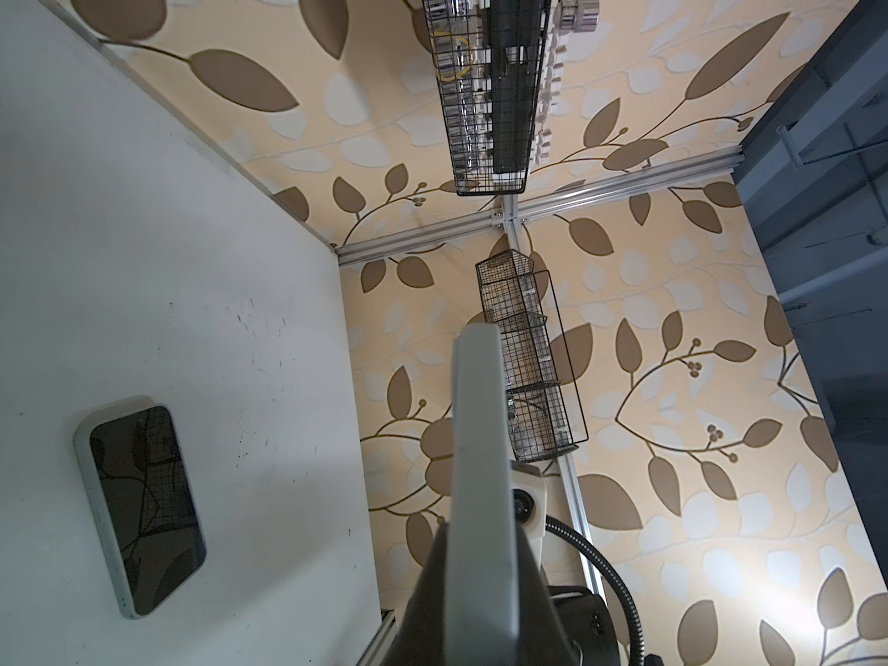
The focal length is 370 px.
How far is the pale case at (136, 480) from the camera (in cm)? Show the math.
Actual span ≈ 15.6 cm
Endpoints: (115, 404), (168, 596)
Apparent span = √((168 − 115)² + (596 − 404)²) = 199 px
Depth = focal length × actual span ÷ apparent span = 370 × 15.6 ÷ 199 = 29.0 cm
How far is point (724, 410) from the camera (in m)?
0.757
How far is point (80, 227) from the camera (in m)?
0.311
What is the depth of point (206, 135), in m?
0.508
